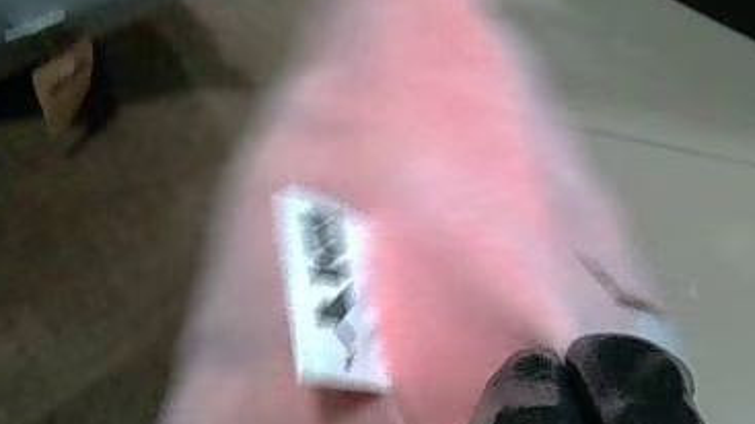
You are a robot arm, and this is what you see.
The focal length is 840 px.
Hey, how wide's the small white label?
Answer:
0.6 in
What distance separates the small white label from the camera?
Answer:
5.2 in
